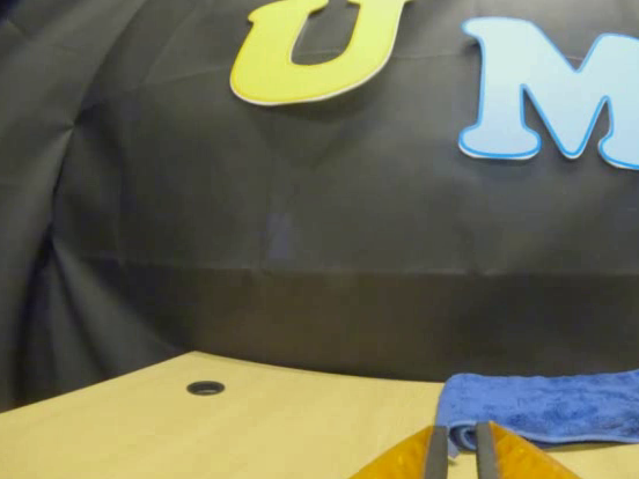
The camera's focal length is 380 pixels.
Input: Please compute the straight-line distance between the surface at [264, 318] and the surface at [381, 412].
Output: ~28.8 centimetres
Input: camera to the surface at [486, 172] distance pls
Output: ~51.6 centimetres
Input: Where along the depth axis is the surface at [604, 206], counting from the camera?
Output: ~44.4 centimetres
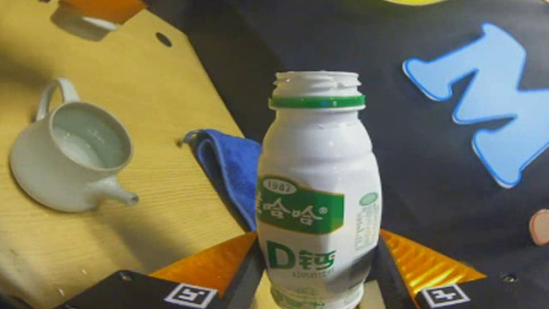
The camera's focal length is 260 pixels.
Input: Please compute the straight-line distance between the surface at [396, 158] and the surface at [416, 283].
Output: ~40.0 centimetres
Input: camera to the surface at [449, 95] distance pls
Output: ~38.7 centimetres
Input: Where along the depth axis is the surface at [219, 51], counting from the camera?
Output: ~58.7 centimetres
